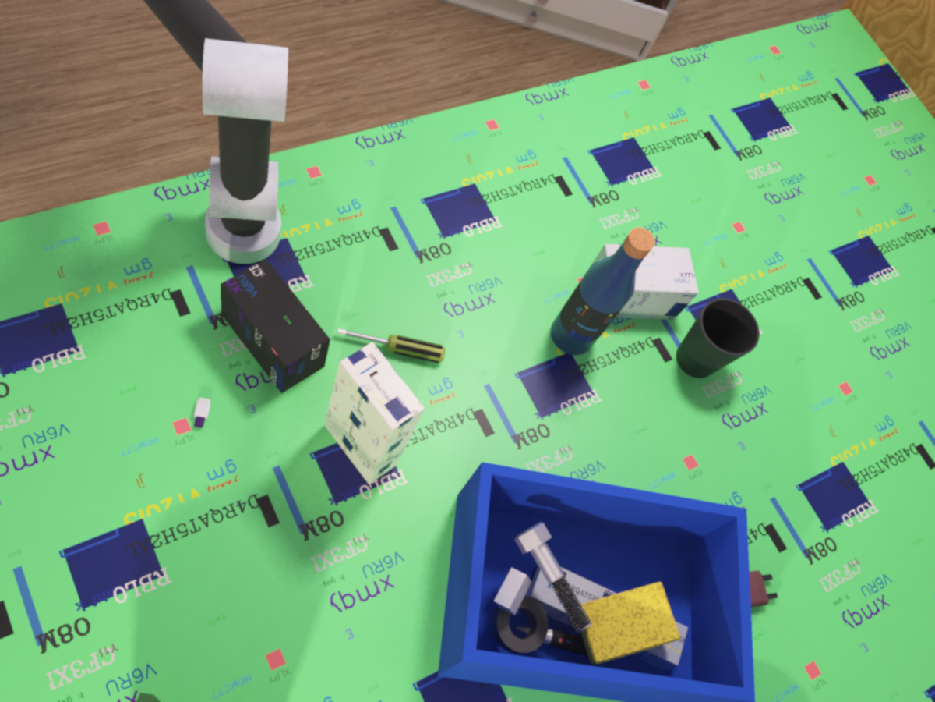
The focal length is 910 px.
- distance from camera to the spot at <569, 597>: 37.1 inches
- distance from the spot at <477, 671> to the spot at <933, 378>: 31.7 inches
- the cup @ <723, 332> depth from viewpoint: 47.0 inches
- Euclidean distance the cup @ <723, 332> to the spot at <370, 479>: 19.8 inches
- further back: the spot at <405, 375> or the box @ <372, 412>: the spot at <405, 375>
